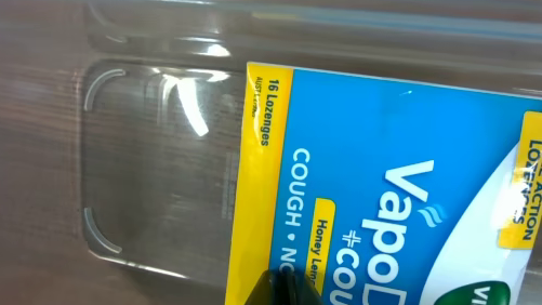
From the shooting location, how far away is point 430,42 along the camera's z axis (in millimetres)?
149

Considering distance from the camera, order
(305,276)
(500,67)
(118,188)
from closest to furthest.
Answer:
(305,276), (500,67), (118,188)

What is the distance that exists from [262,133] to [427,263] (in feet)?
0.177

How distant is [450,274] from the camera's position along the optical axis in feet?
0.282

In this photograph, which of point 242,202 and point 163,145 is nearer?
point 242,202

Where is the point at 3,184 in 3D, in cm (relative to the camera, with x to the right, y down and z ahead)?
(-16.1, 1.9, 22.0)

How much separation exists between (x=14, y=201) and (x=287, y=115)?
208 millimetres

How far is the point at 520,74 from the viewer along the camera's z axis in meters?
0.141

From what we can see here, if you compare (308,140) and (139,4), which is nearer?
(308,140)

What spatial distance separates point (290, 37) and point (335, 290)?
116 mm

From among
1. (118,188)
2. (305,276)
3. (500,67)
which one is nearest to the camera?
(305,276)

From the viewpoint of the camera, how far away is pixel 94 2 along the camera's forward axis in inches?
7.38

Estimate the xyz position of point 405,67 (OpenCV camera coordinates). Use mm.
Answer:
(60, -38, 153)

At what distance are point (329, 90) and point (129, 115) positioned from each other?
0.137 metres

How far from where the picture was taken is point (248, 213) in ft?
0.309

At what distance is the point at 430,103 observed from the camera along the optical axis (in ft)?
0.274

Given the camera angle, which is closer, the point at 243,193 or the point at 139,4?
the point at 243,193

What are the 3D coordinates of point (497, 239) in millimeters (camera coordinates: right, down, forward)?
(56, 22, 83)

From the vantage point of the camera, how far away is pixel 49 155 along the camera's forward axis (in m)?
0.208

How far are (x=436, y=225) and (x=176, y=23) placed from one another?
152 mm

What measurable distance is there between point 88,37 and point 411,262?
0.625 feet

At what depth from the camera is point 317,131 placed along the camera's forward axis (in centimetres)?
8.9

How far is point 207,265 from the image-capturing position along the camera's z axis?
0.192 metres
